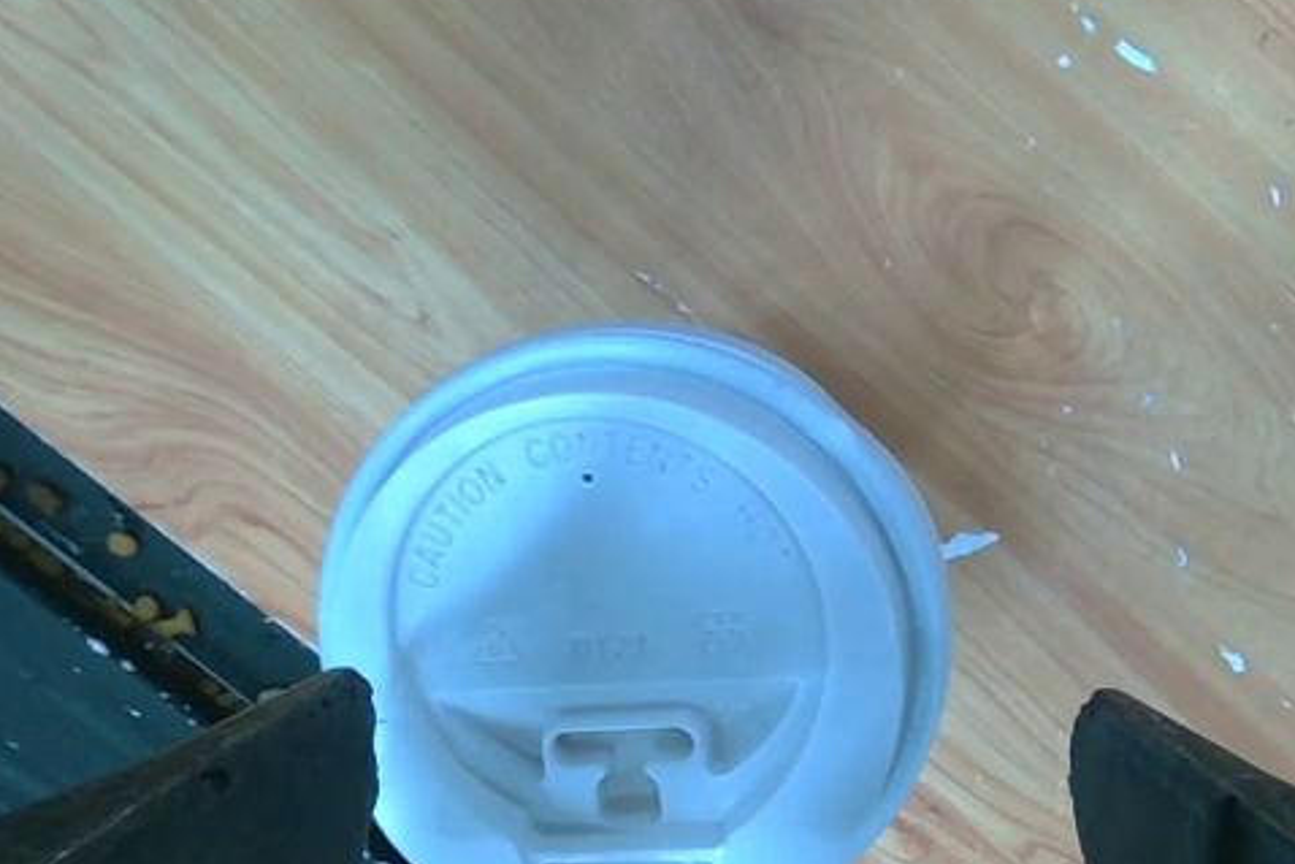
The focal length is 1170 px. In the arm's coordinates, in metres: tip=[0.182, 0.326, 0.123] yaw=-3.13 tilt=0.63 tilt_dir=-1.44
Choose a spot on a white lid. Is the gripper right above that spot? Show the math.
White lid: at (638, 621)
Spot straight below the gripper: (723, 687)
Error right in the image ~ -0.011 m
Error up in the image ~ 0.009 m
Image right, in the arm's axes = (cos(yaw), sin(yaw)) = (cos(-3.13), sin(-3.13)) = (-1.000, -0.012)
Image up, in the arm's axes = (-sin(yaw), cos(yaw)) = (0.012, -1.000)
Move = error right * image right + error up * image up = -0.011 * (-1.000, -0.012) + 0.009 * (0.012, -1.000) = (0.011, -0.009) m
Goal = tip + move = (0.182, 0.326) + (0.011, -0.009) = (0.193, 0.317) m
Length of the move = sqrt(0.011**2 + (-0.009)**2) = 0.014 m
Lined up (within 0.02 m)? 0.014 < 0.02, so yes
